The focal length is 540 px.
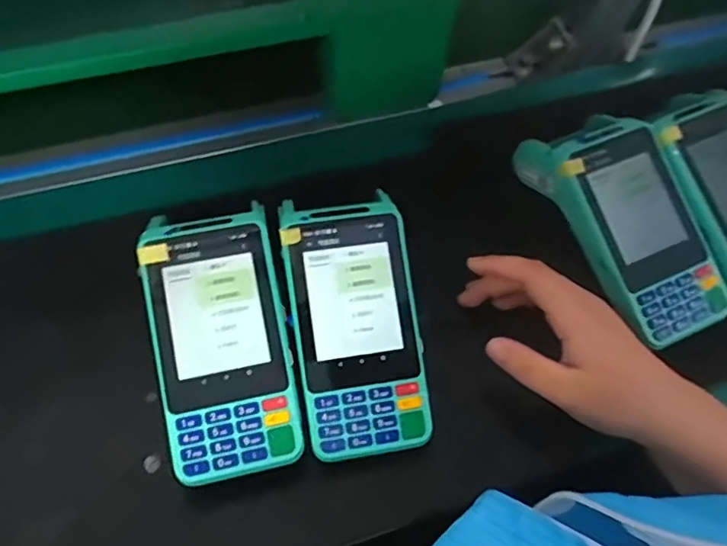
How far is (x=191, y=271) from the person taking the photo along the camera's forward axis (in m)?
0.320

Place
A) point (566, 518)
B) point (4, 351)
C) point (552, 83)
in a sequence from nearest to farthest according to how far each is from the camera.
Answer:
point (566, 518), point (4, 351), point (552, 83)

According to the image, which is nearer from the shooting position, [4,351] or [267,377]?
[267,377]

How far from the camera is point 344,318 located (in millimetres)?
328

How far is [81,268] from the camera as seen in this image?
37.6 cm

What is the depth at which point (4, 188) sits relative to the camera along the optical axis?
1.367 ft

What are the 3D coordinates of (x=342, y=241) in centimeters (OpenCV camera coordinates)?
(-1.3, -1.9, 33.4)

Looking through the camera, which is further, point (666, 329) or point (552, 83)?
point (552, 83)

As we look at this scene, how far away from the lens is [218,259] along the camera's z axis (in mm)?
322

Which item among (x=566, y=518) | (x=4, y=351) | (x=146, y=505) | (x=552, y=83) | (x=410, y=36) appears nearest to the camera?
(x=566, y=518)

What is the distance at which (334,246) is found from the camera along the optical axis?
332mm

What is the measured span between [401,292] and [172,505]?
0.182 m

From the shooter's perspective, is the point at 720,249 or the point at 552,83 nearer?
the point at 720,249

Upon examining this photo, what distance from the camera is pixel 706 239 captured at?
0.378 metres

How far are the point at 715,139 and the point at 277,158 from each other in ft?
1.058

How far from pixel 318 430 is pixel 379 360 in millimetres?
54

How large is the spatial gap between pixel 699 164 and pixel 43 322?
464mm

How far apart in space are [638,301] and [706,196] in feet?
0.321

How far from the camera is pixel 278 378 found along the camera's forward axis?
1.034ft

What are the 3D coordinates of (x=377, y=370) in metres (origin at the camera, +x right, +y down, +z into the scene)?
(0.008, 0.058, 0.324)

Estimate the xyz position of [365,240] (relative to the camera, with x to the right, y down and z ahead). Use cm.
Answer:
(0.1, -2.0, 33.5)

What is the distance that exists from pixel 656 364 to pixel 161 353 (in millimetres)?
293

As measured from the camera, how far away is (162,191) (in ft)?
1.348
